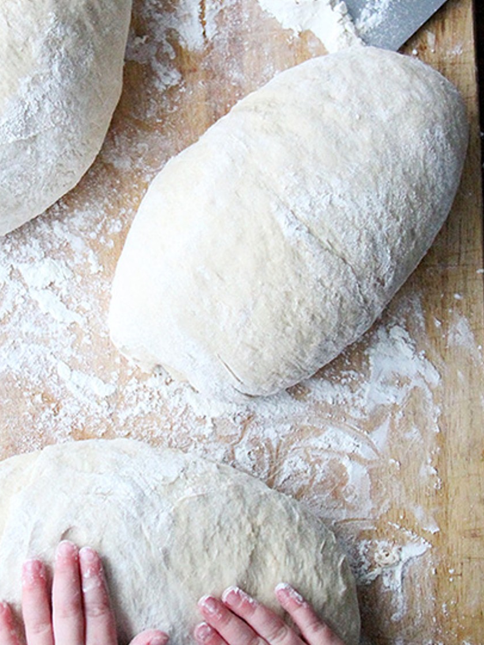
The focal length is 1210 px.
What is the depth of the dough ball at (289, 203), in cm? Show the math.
Endpoints: (413, 57), (172, 372)
Physical size ≈ 19.0 cm
Apparent size = √((413 - 172)² + (372 - 57)²) = 397 px
Depth = focal length × physical size / apparent size = 1210 × 19.0 / 397 = 57.9 cm
